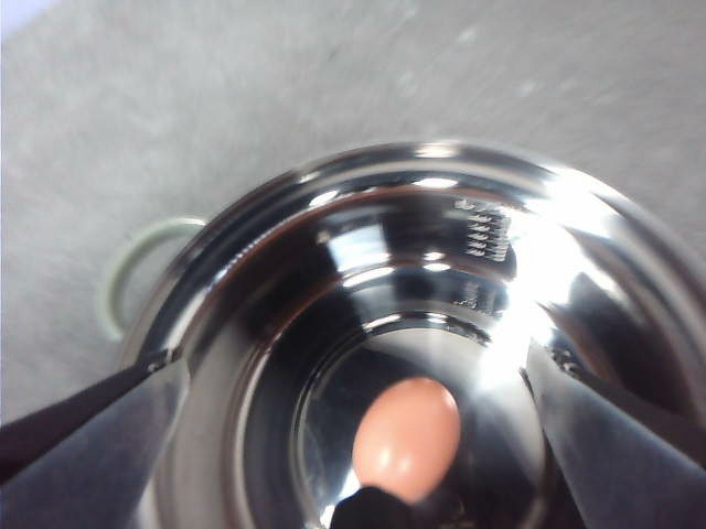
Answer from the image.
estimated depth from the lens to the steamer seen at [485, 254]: 25.1 cm.
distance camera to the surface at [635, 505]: 9.1 cm.
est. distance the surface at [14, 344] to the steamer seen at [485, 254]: 34.3 cm.
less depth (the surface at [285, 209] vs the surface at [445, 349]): The surface at [285, 209].
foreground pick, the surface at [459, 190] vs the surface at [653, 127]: The surface at [459, 190].
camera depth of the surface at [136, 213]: 40.7 cm.
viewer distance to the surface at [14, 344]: 36.5 cm.
